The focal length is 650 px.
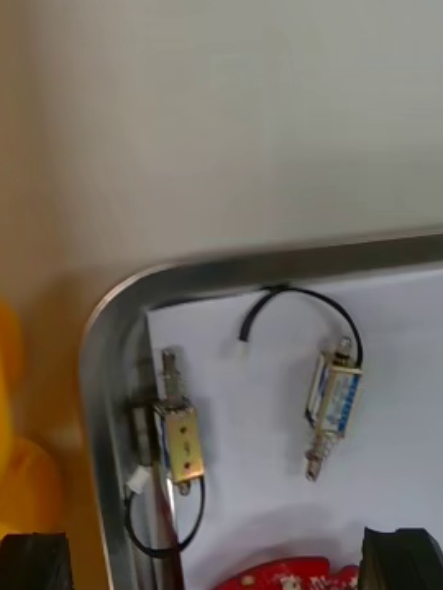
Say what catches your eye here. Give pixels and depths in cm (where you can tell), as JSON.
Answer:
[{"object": "short black cable", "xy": [296, 290]}, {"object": "metal tray", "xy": [107, 379], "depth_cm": 23.1}]

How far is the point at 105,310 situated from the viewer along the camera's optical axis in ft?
0.724

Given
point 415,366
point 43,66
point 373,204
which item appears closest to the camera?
point 43,66

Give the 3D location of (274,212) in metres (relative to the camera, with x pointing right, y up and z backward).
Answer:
(0.020, 0.032, -0.246)

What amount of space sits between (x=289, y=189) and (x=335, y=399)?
8.5 cm

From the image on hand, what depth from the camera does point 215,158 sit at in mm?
238

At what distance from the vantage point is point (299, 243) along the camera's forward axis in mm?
251

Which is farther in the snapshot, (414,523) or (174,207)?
(414,523)

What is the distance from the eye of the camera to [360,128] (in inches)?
9.54

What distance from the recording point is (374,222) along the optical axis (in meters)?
0.253

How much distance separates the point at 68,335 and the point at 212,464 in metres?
0.080

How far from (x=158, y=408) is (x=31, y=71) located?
133mm

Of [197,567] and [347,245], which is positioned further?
[197,567]

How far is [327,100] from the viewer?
9.36 inches

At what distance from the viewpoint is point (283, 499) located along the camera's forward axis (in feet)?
0.916

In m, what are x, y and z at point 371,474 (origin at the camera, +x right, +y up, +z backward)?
(0.064, -0.077, -0.282)

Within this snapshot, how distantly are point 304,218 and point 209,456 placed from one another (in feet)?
0.342

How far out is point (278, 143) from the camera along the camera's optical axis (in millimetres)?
240
